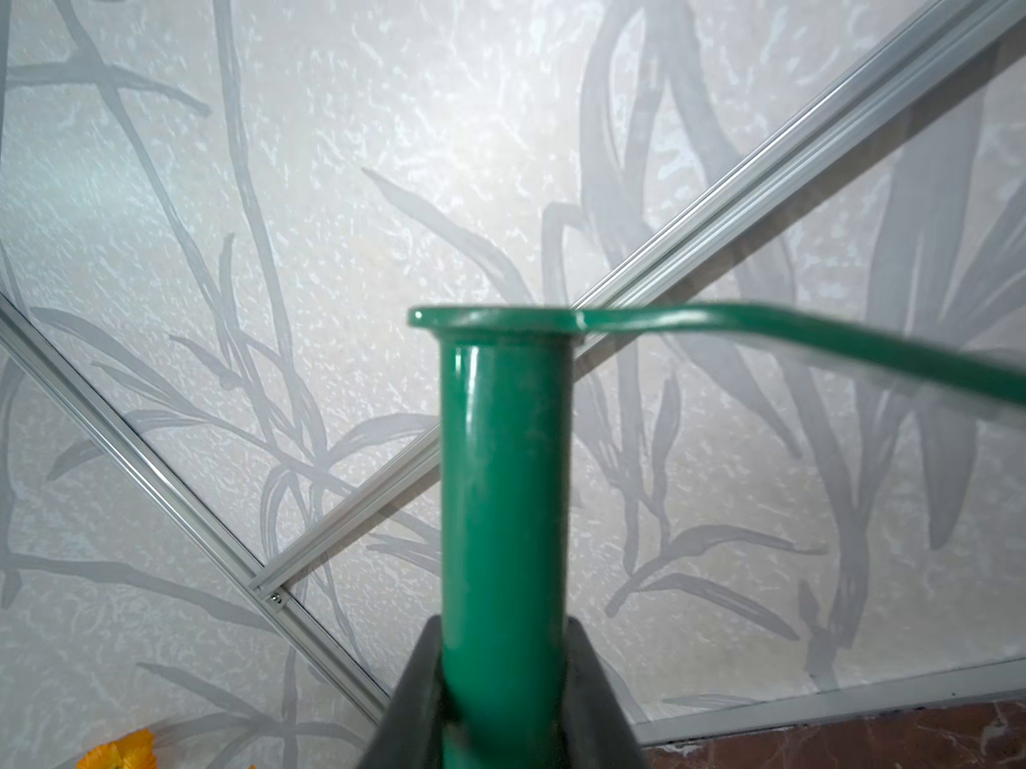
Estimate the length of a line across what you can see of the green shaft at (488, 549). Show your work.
Actual size ≈ 2.1 cm
Edge pixels: (442, 550), (565, 548)
Apparent size = √((565 - 442)² + (550 - 548)²) = 123 px
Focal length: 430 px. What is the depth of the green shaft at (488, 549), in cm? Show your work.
Distance from the camera = focal length · actual size / apparent size = 430 · 2.1 / 123 = 7.3 cm
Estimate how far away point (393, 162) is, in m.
0.352
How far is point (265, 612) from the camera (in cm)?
66.3
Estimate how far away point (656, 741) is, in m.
0.470
